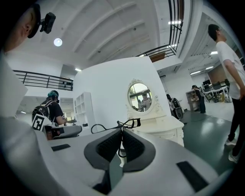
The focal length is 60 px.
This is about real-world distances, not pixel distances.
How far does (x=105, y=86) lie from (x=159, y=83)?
4.129 ft

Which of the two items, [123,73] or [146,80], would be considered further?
[123,73]

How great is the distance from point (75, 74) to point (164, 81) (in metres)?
7.047

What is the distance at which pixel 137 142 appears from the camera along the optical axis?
64 millimetres

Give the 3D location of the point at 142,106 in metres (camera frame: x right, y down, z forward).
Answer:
(0.386, 0.138, 1.066)

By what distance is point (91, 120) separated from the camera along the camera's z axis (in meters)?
1.606

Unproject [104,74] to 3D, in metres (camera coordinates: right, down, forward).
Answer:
(-0.545, -0.715, 1.588)

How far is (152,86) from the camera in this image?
0.976 m

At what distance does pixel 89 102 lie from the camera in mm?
1752

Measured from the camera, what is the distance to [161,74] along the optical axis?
107.74 inches

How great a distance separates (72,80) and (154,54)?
17.638 feet

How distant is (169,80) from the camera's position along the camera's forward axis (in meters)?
2.944

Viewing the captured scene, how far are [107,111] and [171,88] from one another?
3.827 m

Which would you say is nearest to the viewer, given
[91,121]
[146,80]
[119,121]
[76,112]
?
[146,80]

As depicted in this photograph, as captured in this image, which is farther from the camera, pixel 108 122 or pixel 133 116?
pixel 108 122

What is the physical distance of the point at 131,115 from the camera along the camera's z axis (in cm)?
111.1

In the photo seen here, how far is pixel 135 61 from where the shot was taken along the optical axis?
3.804ft
